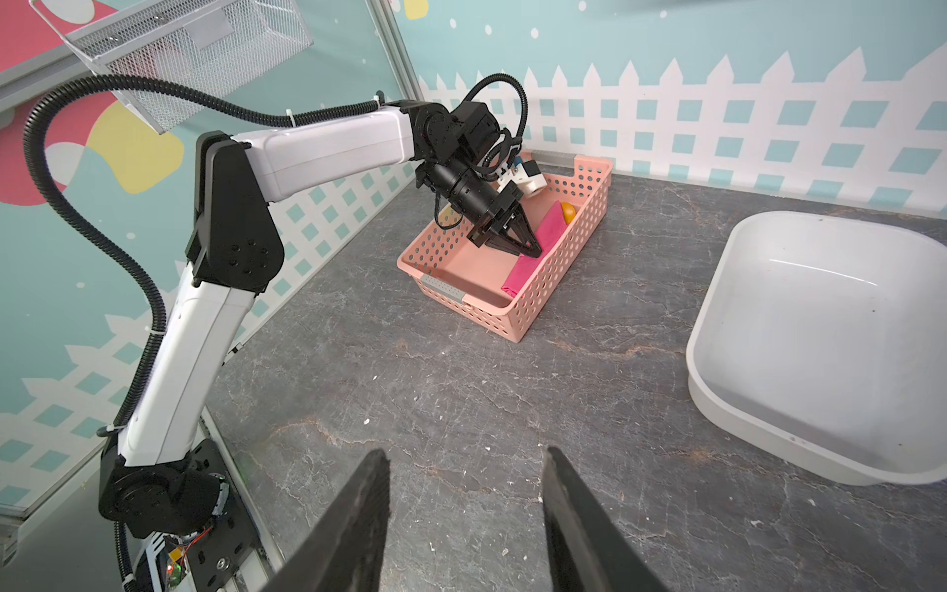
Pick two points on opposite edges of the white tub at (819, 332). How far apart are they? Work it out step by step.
Physical size: about 24.5 cm
Opposite edges: (816, 215), (816, 474)
Size in pixels = 474 - 215 = 259 px
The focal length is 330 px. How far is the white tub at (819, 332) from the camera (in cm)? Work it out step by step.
Distance = focal length * physical size / size in pixels = 330 * 24.5 / 259 = 31.2 cm
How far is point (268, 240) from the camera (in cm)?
32.8
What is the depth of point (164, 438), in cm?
34.0
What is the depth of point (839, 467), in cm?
24.0
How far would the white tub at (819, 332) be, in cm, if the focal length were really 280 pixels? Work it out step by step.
Distance = focal length * physical size / size in pixels = 280 * 24.5 / 259 = 26.5 cm
